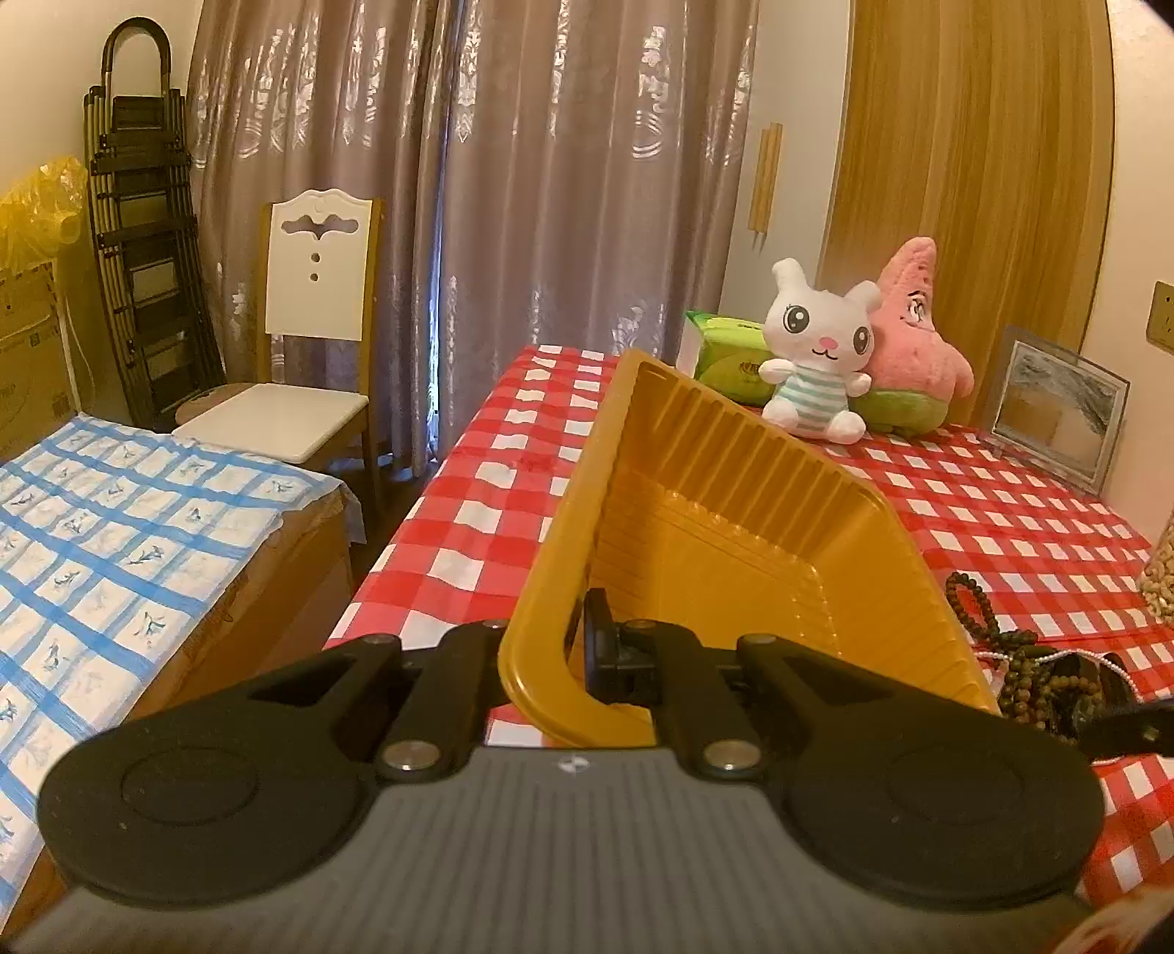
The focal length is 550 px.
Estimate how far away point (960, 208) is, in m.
0.537
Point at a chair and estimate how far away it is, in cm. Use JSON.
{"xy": [284, 417], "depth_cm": 121.0}
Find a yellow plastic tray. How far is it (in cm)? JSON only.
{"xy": [734, 528], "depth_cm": 33.9}
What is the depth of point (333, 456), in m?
1.236
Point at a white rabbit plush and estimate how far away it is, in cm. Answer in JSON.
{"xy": [815, 352], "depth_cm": 50.4}
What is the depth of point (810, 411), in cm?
52.1
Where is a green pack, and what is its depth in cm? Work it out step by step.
Location: (723, 352)
Opposite edges: (696, 359), (770, 358)
Size in the image = sqrt((770 - 696)^2 + (359 - 358)^2) = 74 px
True size ≈ 8.1 cm
Depth = focal length * true size / size in the image = 550 * 8.1 / 74 = 60.2 cm
